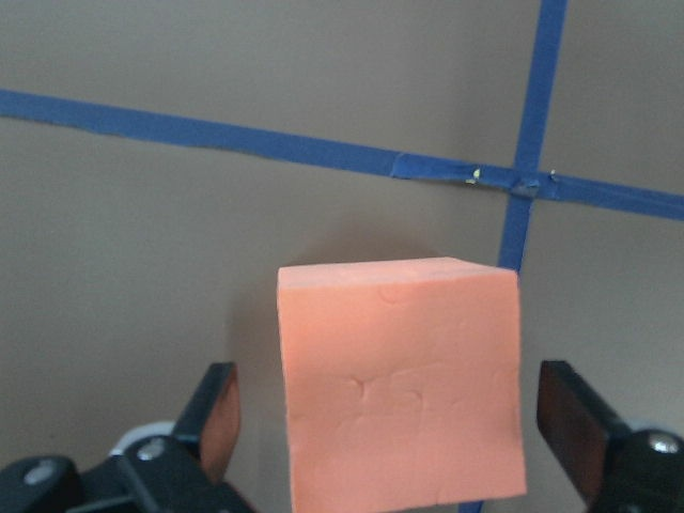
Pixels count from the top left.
Q1. What is the two-direction offset between the gripper axis and the orange block at (402, 347)?
A1. 2 mm to the right and 23 mm up

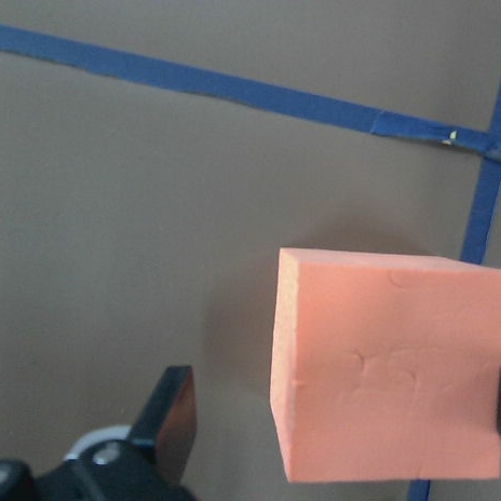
Q2. What is the two-direction offset between the gripper axis and the orange block at (391, 342)?
A2. 11 mm to the right and 20 mm up

